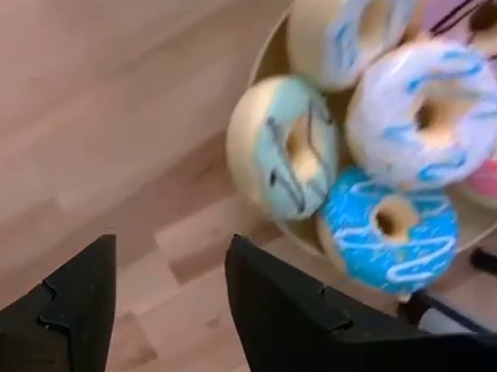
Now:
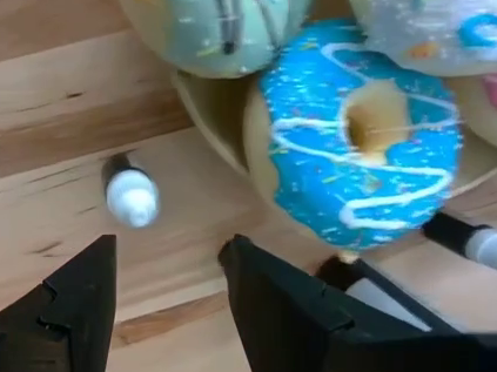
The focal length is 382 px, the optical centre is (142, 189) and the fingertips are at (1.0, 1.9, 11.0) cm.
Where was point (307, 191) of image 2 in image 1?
[364, 267]
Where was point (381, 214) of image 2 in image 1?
[412, 271]
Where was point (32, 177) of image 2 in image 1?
[199, 281]
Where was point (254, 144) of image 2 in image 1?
[325, 241]
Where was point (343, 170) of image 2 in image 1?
[381, 251]
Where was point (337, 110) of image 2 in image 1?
[368, 220]
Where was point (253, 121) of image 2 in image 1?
[322, 231]
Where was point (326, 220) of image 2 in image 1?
[379, 281]
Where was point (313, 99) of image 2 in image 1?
[352, 217]
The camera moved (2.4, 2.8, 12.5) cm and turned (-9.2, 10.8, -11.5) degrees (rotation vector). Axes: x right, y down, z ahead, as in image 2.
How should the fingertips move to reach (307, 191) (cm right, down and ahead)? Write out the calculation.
Same point in image 1: (364, 267)
Lens distortion: small
Without the rotation = (364, 267) rotated by (9.2, -10.8, 11.5) degrees = (261, 232)
Parallax in x = 261 - 307 = -46 px
Pixels from centre = 261 - 142 = 119 px
Depth = (focal length · move right - pixels from centre · move ahead) / parallax = (382 · 2.4 - 119 · 12.5) / (-46) = (916.8 - 1487.5) / (-46) = -570.7 / (-46) = 12.4 cm
Right of the camera = (x - centre x) · depth / focal length = (307 - 142) · 12.4 / 382 = 5.4 cm
Down from the camera = (y - centre y) · depth / focal length = (191 - 189) · 12.4 / 382 = 0.1 cm
From the fingertips = (right, down, depth) - fingertips = (5.4, 0.1, 12.4) - (1.0, 1.9, 11.0) = (4.4, -1.8, 1.4) cm
If I closed now, would that point be between the fingertips? no
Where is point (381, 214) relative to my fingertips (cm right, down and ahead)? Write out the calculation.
Same point in image 1: (412, 271)
Lens distortion: small
Without the rotation = (412, 271) rotated by (9.2, -10.8, 11.5) degrees = (298, 242)
Parallax in x = 298 - 381 = -83 px
Pixels from centre = 298 - 142 = 156 px
Depth = (focal length · move right - pixels from centre · move ahead) / parallax = (382 · 2.4 - 156 · 12.5) / (-83) = (916.8 - 1950) / (-83) = -1033.2 / (-83) = 12.4 cm
Right of the camera = (x - centre x) · depth / focal length = (381 - 142) · 12.4 / 382 = 7.8 cm
Down from the camera = (y - centre y) · depth / focal length = (214 - 189) · 12.4 / 382 = 0.8 cm
From the fingertips = (right, down, depth) - fingertips = (7.8, 0.8, 12.4) - (1.0, 1.9, 11.0) = (6.8, -1.1, 1.4) cm
If I closed now, would that point be between the fingertips? no
